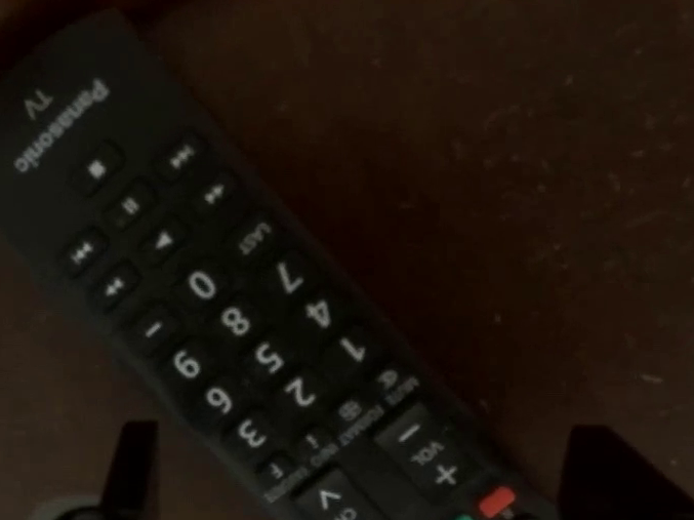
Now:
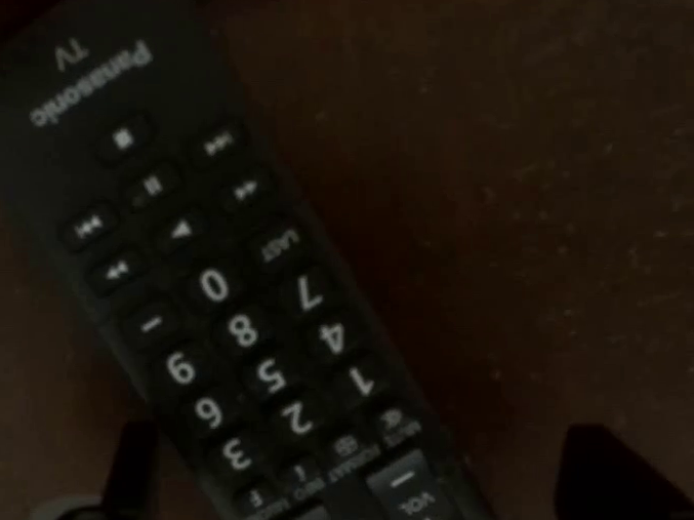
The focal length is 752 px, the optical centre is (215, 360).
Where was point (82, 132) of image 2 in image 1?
[60, 170]
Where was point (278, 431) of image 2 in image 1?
[285, 407]
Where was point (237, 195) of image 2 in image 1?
[207, 200]
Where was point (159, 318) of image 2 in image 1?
[159, 323]
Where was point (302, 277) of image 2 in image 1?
[281, 263]
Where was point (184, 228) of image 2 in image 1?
[165, 238]
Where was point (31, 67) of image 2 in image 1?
[6, 122]
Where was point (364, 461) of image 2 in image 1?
[370, 421]
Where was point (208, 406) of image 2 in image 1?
[217, 394]
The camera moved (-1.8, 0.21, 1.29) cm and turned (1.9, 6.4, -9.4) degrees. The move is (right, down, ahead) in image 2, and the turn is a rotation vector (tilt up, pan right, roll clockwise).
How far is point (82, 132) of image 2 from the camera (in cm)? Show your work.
Same point in image 1: (60, 170)
Lens distortion: small
Corrected for the turn = (60, 170) rotated by (-1.9, -6.4, 9.4) degrees = (4, 161)
Parallax in x = 4 − 82 = -78 px
Pixels from centre = 4 − 215 = -211 px
Depth = (focal length × move right − pixels from centre × move ahead) ÷ parallax = (752 × (-1.8) − (-211) × 1.29) ÷ (-78) = (-1353.6 − (-272.19)) ÷ (-78) = -1081.41 ÷ (-78) = 13.9 cm
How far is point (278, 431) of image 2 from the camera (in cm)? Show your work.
Same point in image 1: (285, 407)
Lens distortion: small
Corrected for the turn = (285, 407) rotated by (-1.9, -6.4, 9.4) degrees = (191, 436)
Parallax in x = 191 − 278 = -87 px
Pixels from centre = 191 − 215 = -24 px
Depth = (focal length × move right − pixels from centre × move ahead) ÷ parallax = (752 × (-1.8) − (-24) × 1.29) ÷ (-87) = (-1353.6 − (-30.96)) ÷ (-87) = -1322.64 ÷ (-87) = 15.2 cm
